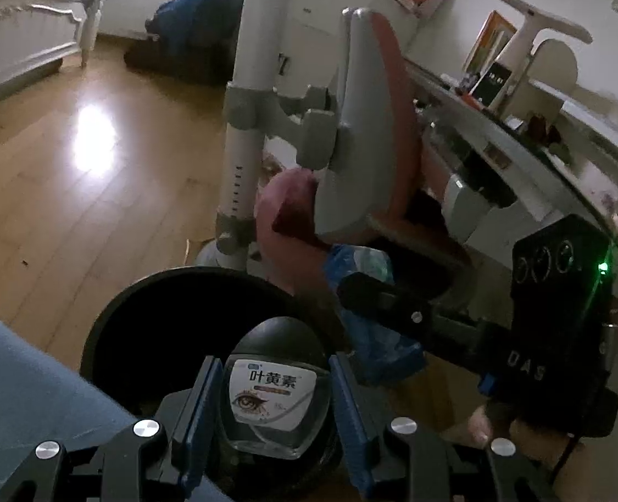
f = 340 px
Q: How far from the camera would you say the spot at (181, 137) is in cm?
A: 154.3 cm
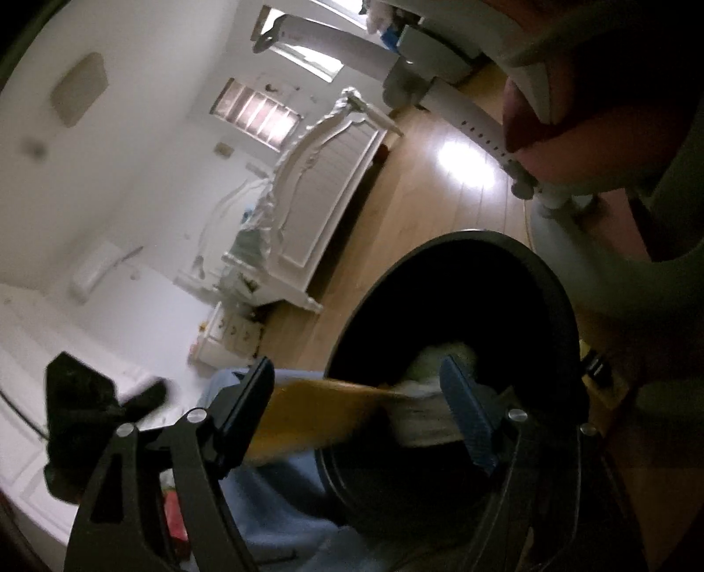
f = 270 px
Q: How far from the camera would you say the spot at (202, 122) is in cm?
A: 307.6 cm
